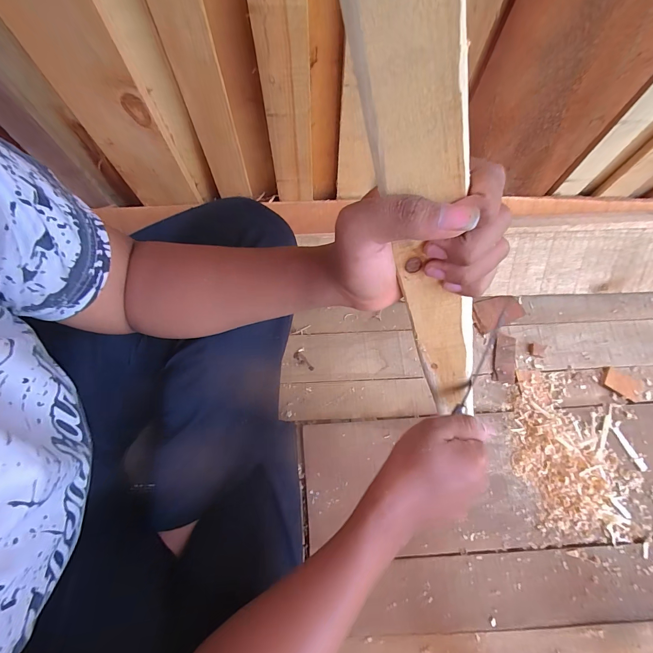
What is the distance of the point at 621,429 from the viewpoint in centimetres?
54.5

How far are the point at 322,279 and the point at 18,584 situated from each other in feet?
0.910

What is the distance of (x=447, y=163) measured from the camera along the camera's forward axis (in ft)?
0.527

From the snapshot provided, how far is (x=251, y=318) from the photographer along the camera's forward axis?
0.302 m

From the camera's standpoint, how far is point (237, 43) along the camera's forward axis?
344mm

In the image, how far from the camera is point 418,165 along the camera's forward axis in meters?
0.162

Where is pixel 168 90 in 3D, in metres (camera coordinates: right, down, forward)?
(-0.184, -0.275, 0.380)

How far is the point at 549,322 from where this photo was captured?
0.606 m

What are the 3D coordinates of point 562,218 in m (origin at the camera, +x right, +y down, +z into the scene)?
(0.408, -0.186, 0.565)

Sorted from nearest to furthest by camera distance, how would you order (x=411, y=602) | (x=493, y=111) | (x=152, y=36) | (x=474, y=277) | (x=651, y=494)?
1. (x=474, y=277)
2. (x=152, y=36)
3. (x=493, y=111)
4. (x=411, y=602)
5. (x=651, y=494)

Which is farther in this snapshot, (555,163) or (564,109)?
(555,163)

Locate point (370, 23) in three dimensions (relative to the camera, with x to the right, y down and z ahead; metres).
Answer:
(0.017, -0.116, 0.125)

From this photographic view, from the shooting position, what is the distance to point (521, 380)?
566 millimetres

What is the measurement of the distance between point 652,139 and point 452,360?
1.648 ft

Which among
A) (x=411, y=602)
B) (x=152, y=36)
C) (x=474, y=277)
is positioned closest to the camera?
(x=474, y=277)

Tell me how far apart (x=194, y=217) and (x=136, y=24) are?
185mm

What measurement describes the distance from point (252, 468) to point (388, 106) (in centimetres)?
41.4

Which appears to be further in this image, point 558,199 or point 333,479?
point 558,199

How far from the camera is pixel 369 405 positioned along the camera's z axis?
21.82 inches

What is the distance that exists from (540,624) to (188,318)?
619mm

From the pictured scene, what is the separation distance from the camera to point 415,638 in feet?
1.496

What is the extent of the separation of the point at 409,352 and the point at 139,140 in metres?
0.508

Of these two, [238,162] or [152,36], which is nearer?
[152,36]
